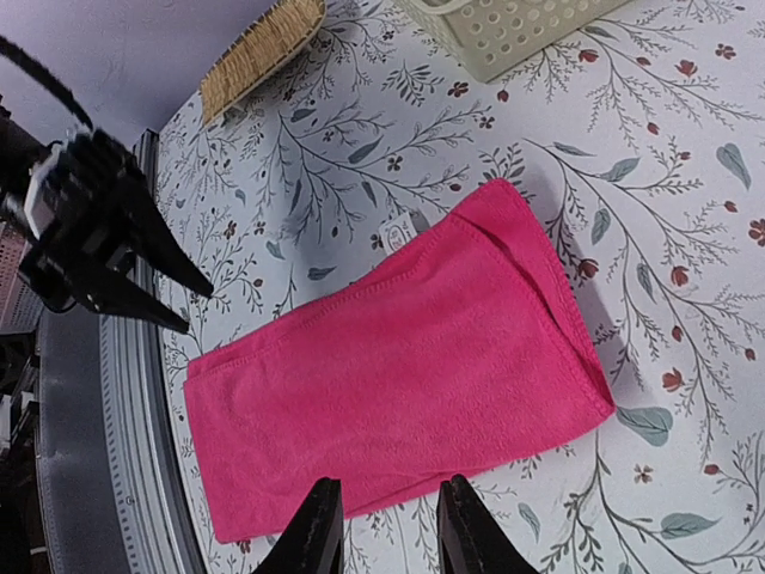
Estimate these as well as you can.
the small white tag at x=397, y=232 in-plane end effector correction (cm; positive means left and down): -0.8, -0.1
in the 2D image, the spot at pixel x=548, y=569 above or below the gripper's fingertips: below
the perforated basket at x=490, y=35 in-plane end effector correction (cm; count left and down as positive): -7.2, -14.0
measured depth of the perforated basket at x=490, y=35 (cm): 23.5
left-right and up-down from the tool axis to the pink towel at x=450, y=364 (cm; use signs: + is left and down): -3.5, 4.6
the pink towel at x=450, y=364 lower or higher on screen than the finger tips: higher
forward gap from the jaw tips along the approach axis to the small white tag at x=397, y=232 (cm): 20.4
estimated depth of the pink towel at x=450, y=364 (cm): 21.9
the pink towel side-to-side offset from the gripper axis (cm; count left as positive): -3.5
